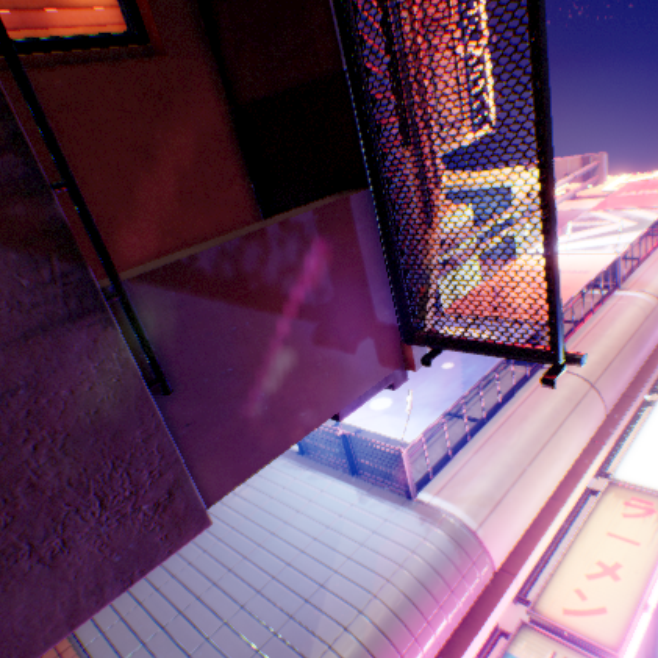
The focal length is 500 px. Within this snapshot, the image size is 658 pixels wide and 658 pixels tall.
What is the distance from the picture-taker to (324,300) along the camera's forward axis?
3228 millimetres

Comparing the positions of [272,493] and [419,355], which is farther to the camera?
[272,493]

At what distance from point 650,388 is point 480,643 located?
27.3ft

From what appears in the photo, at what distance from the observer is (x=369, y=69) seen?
3335mm

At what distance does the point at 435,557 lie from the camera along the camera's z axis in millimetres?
6532

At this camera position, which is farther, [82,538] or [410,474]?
[410,474]

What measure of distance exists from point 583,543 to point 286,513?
5054 mm

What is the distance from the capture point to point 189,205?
3.89m

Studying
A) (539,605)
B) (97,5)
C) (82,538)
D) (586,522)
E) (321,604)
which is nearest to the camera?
(82,538)

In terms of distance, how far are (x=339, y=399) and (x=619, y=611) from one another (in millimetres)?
6394

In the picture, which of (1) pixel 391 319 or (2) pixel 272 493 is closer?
(1) pixel 391 319

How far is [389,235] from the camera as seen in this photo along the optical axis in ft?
11.2

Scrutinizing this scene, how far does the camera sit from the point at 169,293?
8.36ft

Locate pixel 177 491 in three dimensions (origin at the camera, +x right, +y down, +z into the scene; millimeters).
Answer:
(-753, 826, 2507)

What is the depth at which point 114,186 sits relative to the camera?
3534 mm

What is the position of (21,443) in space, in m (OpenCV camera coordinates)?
(-1.21, 0.46, 2.05)

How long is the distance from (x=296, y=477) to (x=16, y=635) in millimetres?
7036

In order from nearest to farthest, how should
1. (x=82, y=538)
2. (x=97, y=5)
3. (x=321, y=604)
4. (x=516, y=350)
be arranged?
(x=82, y=538) < (x=516, y=350) < (x=97, y=5) < (x=321, y=604)

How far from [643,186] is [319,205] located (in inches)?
786

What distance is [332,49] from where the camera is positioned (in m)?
3.19

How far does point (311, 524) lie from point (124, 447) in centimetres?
594

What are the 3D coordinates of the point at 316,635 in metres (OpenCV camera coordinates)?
(-0.15, 3.75, 5.78)

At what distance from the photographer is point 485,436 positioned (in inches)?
336
